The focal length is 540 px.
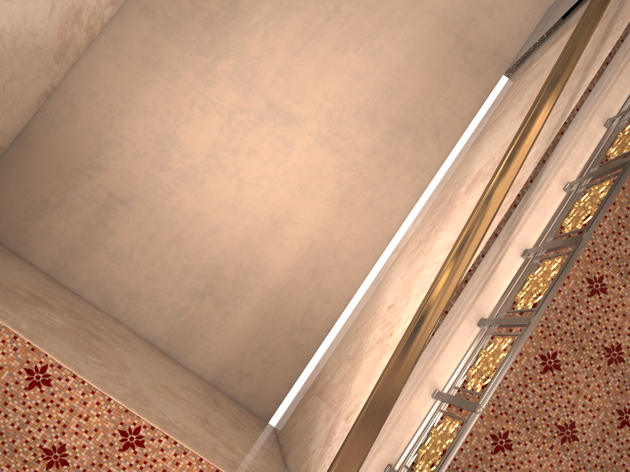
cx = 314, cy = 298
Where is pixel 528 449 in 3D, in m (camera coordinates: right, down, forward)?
(1.21, 0.86, 3.07)

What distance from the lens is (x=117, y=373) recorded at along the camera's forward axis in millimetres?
3421

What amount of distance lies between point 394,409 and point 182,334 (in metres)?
3.45

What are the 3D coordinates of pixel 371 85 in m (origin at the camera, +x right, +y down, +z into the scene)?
(0.65, -2.44, 6.21)

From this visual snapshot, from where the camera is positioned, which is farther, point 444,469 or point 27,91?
point 27,91

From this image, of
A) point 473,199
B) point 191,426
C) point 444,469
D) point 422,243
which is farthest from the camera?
point 422,243

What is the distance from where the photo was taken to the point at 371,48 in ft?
20.5

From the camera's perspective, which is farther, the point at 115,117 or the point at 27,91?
the point at 115,117

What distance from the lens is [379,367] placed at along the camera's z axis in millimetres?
3504

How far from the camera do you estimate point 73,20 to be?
533 cm

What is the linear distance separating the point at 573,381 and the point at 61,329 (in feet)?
10.4

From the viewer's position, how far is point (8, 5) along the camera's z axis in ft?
14.7

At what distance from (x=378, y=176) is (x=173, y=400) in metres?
3.61

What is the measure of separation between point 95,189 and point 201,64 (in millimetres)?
1798

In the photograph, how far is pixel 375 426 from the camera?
2373 mm

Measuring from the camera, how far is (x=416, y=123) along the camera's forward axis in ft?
20.5

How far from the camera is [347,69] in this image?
619 centimetres

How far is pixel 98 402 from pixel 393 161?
4.48m

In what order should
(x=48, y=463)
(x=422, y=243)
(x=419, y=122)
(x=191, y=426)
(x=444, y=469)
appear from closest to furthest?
(x=444, y=469), (x=48, y=463), (x=191, y=426), (x=422, y=243), (x=419, y=122)

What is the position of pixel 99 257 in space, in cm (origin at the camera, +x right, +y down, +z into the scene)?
(-227, -43, 572)

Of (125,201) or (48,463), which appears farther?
(125,201)

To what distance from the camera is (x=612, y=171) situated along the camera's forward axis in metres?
2.55

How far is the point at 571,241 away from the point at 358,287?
3.68m
